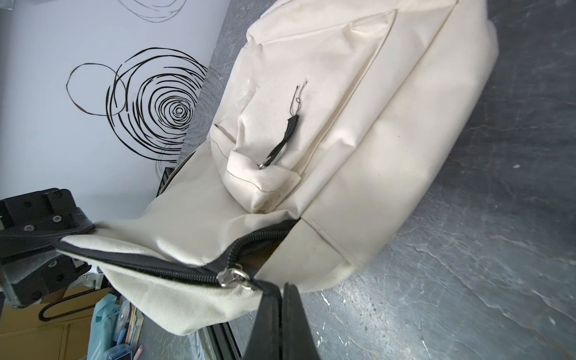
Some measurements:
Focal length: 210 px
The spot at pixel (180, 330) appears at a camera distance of 0.158 m.
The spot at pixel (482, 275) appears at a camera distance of 0.153 m.
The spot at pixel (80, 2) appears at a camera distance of 0.430 m.
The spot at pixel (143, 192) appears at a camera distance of 0.706 m.
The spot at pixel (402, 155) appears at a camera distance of 0.138 m.
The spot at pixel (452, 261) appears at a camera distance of 0.164 m.
